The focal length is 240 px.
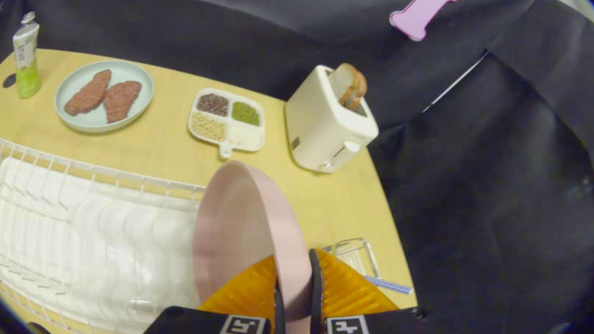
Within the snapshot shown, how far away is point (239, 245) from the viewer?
0.700ft

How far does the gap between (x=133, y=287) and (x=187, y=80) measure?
1.779 ft

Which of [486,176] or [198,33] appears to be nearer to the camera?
[198,33]

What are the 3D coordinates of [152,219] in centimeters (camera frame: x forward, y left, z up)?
(29.6, 21.3, -9.0)

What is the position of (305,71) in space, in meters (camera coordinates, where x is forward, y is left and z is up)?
(0.653, -0.023, 0.323)

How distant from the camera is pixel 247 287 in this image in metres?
0.10

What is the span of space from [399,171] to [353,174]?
0.44m

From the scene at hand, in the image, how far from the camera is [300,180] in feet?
1.72

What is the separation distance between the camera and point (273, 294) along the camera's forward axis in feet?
0.30

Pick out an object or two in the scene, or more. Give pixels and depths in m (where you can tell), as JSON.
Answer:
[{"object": "wooden table", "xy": [161, 144], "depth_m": 0.391}, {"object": "small bottle", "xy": [26, 55]}, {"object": "small wire basket", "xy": [354, 254]}, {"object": "white toaster", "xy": [327, 124], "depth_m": 0.430}, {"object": "white wire dish rack", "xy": [72, 235]}, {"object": "pink plate", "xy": [238, 229], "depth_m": 0.219}]

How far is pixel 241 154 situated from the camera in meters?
0.48

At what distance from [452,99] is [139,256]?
109.6 cm

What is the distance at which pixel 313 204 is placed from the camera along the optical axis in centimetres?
49.7

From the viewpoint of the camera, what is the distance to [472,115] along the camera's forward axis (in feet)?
2.27

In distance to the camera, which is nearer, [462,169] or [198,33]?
[198,33]

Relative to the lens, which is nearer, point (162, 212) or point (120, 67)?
point (162, 212)

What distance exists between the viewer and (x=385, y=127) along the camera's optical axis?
991 mm

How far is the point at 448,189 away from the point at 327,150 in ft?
1.92
